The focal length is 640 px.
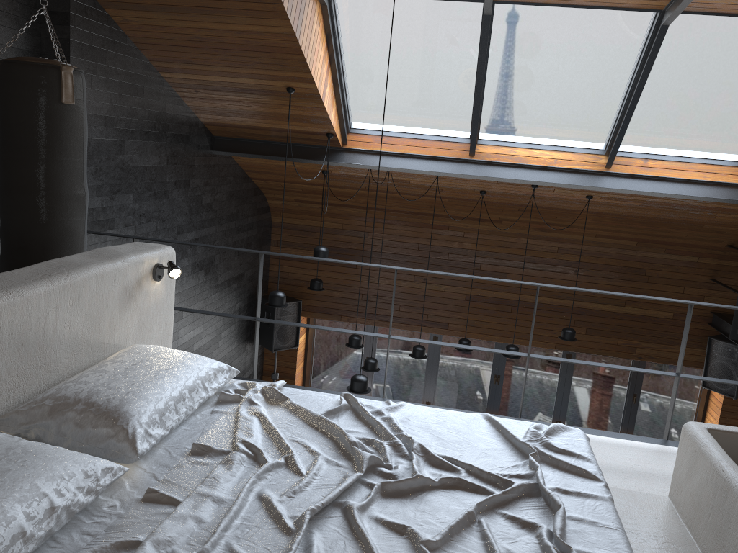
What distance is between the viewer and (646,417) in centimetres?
916

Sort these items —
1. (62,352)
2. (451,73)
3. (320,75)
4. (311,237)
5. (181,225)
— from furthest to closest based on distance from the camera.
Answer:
(311,237)
(181,225)
(451,73)
(320,75)
(62,352)

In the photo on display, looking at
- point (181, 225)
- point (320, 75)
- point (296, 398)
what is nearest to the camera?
point (296, 398)

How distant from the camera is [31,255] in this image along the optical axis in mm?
3347

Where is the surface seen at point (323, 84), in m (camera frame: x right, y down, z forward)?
(-0.39, -1.63, 5.47)

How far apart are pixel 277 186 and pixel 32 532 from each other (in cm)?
691

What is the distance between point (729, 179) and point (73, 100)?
18.4 feet

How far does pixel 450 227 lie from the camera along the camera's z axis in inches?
336

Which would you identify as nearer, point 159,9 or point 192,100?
point 159,9

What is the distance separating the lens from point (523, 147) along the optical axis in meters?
6.31

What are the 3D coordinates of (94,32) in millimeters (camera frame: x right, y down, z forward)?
(-1928, -1706, 4495)

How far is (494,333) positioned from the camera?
29.0 ft

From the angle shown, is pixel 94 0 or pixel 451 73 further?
pixel 451 73

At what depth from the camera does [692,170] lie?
239 inches

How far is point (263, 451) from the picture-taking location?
210cm

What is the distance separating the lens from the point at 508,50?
545 centimetres

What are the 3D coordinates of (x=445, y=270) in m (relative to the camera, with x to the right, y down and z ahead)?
(1.05, -0.07, 8.78)

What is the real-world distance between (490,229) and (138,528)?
7.20 m

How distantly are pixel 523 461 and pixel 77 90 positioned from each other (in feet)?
9.32

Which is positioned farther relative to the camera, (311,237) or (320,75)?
(311,237)

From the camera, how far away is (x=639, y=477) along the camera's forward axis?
3564mm

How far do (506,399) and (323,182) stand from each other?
14.1 feet

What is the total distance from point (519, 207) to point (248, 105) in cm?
344
